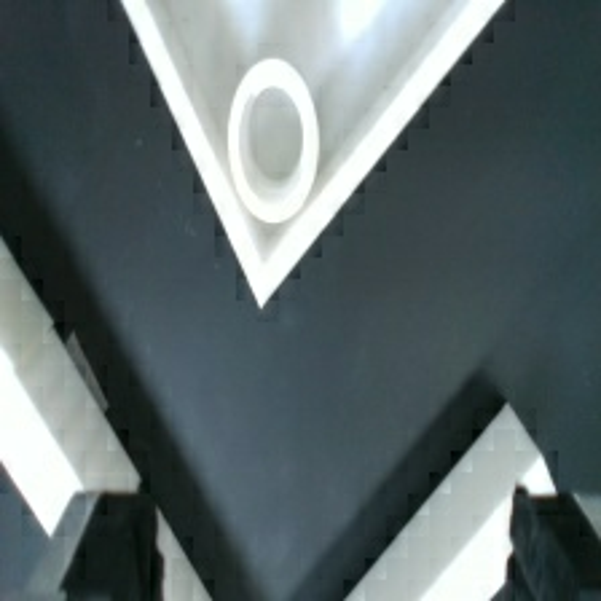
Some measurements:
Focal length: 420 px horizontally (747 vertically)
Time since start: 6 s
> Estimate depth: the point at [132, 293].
Around 19.8 centimetres
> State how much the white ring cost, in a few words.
Can't tell from the photo
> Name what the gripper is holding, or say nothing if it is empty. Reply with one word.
Nothing
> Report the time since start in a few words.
6 s since start
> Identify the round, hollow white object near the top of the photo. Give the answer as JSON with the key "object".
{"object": "ring"}
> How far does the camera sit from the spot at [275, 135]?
Around 18.5 centimetres
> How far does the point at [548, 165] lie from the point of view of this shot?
Around 19.7 centimetres
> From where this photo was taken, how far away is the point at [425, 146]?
Around 19.3 centimetres
